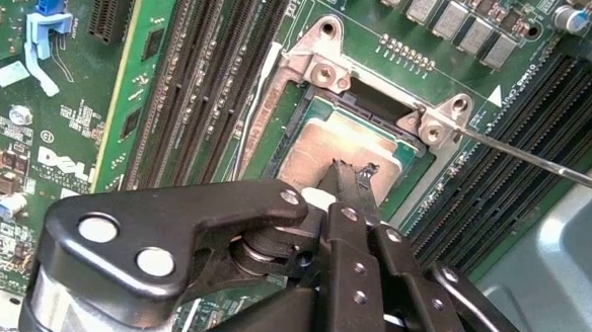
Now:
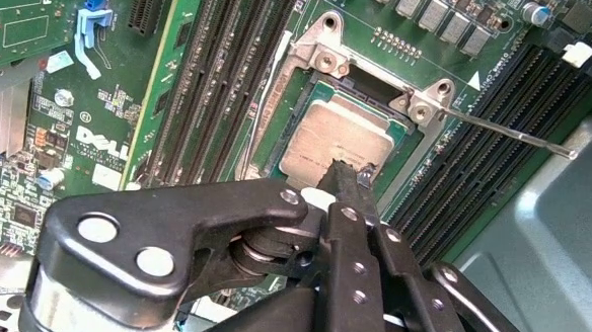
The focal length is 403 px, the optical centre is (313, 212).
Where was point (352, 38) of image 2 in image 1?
[354, 47]
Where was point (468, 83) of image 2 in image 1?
[488, 99]
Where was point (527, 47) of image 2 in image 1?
[559, 57]
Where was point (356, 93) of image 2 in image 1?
[358, 110]
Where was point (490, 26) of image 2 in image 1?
[515, 34]
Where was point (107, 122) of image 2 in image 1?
[73, 143]
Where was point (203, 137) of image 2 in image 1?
[182, 159]
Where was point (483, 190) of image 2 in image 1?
[501, 218]
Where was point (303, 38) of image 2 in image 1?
[297, 47]
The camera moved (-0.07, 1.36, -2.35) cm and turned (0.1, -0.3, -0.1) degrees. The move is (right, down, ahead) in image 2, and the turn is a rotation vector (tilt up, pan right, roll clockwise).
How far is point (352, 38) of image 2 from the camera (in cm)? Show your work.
Same point in image 1: (354, 47)
Lens distortion: small
Corrected for the turn = (354, 47) rotated by (-0.1, 0.3, 0.1) degrees = (356, 48)
Parallax in y = 48 − 38 = 10 px
Pixels from centre = 48 − 212 = -164 px
Depth = (focal length × move down − pixels from centre × move ahead) / parallax = (403 × 1.36 − (-164) × (-2.35)) / 10 = (548.08 − 385.4) / 10 = 162.68 / 10 = 16.3 cm
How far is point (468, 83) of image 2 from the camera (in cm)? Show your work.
Same point in image 1: (488, 99)
Lens distortion: small
Corrected for the turn = (488, 99) rotated by (-0.1, 0.3, 0.1) degrees = (491, 100)
Parallax in x = 491 − 468 = 23 px
Pixels from centre = 491 − 313 = 178 px
Depth = (focal length × move right − pixels from centre × move ahead) / parallax = (403 × (-0.07) − 178 × (-2.35)) / 23 = (-28.21 − (-418.3)) / 23 = 390.09 / 23 = 17.0 cm
